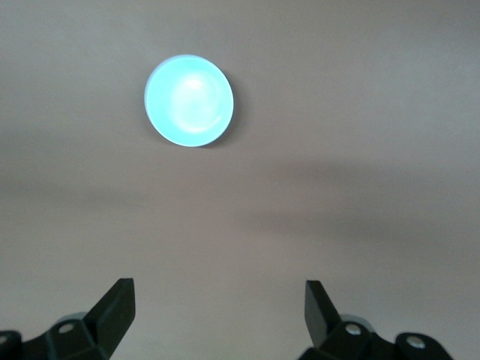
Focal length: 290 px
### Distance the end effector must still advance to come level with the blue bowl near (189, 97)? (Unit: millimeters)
279

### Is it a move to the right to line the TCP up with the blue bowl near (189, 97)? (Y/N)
N

